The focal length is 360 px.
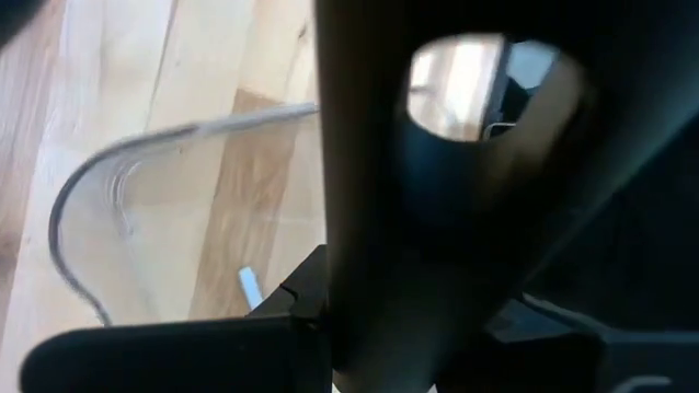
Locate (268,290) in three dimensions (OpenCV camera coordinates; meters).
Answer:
(-0.057, 0.066, 0.248)

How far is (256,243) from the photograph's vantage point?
238 mm

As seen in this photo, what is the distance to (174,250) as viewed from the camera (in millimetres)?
211

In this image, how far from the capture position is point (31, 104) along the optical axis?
0.167 m

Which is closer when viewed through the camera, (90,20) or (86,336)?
(86,336)

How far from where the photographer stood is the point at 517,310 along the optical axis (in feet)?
0.213

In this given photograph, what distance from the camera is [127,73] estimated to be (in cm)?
18.5

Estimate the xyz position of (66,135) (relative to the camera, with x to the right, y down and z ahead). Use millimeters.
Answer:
(-141, -30, 176)

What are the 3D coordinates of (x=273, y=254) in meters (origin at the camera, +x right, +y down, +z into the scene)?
(-0.053, 0.040, 0.246)

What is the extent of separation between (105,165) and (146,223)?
0.037 meters

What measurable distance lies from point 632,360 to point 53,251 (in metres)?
0.231

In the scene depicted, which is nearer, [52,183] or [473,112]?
[52,183]

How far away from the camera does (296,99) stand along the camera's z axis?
237mm

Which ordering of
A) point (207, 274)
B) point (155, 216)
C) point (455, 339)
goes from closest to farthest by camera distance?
point (455, 339), point (155, 216), point (207, 274)

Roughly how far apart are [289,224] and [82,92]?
13.7cm

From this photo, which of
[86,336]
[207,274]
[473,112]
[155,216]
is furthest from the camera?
[473,112]

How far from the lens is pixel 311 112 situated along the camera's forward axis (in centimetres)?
24.4

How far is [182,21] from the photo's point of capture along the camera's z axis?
0.195 meters

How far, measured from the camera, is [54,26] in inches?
6.58

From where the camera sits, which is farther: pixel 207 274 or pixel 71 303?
pixel 207 274

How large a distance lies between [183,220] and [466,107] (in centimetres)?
25.5

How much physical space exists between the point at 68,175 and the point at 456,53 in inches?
11.51

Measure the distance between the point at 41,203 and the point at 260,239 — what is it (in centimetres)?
11.6
